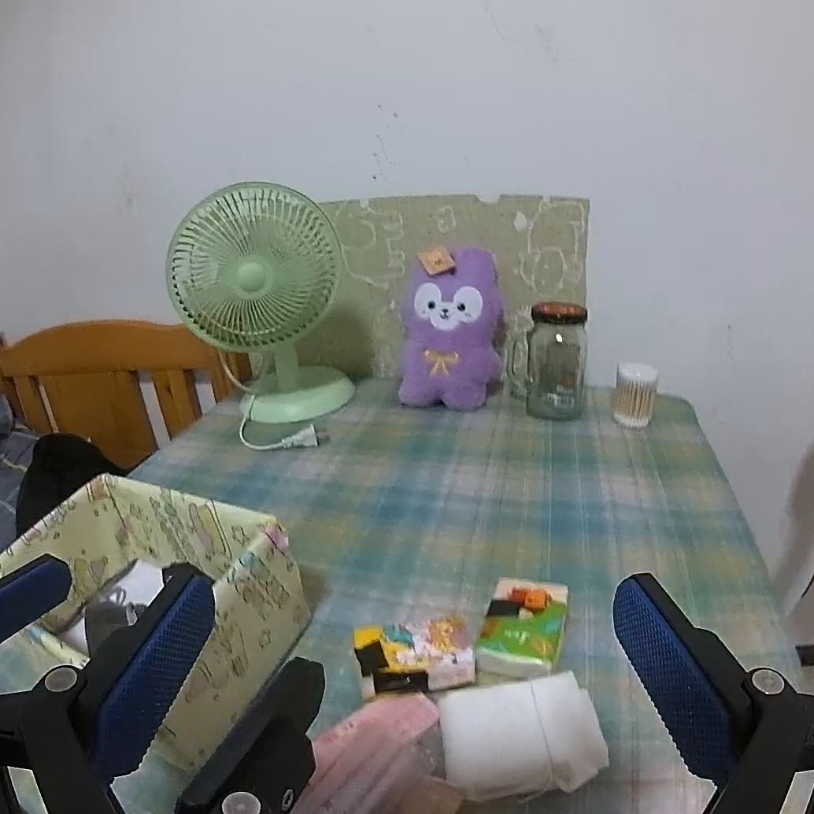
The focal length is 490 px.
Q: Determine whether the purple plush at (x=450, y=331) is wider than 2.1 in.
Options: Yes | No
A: Yes
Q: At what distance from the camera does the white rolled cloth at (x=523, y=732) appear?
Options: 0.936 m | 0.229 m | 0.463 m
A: 0.229 m
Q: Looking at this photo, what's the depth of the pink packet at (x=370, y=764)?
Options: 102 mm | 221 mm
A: 221 mm
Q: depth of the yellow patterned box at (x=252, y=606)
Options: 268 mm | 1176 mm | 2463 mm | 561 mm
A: 268 mm
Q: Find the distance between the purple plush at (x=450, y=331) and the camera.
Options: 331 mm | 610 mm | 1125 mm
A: 610 mm
